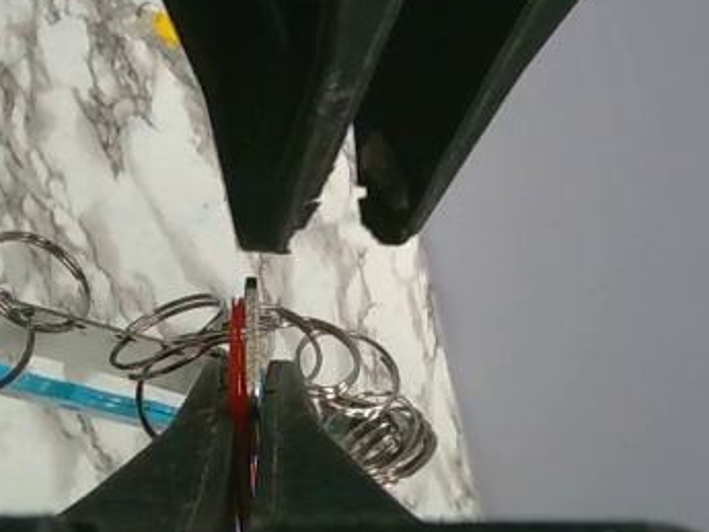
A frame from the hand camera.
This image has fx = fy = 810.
(1) Tell me how far into the scene the surface at (605, 374) sits, measured from the camera. No need to be exact. Tell me briefly.
Solution: Close to 73 centimeters.
(2) The surface at (25, 25) — depth? No need to be exact. Tell me briefly.
Solution: It's roughly 57 centimeters from the lens.
(3) Which is closer: the surface at (198, 58), the surface at (580, 235)? Tell me briefly.
Solution: Looks like the surface at (198, 58).
(4) Estimate how far from the lens the surface at (185, 134) is. No need to be exact. Tell me briefly.
Solution: Around 65 centimeters.
(5) Is it the surface at (537, 190) or the surface at (68, 9) that's farther from the camera? Tell me briefly.
Solution: the surface at (537, 190)
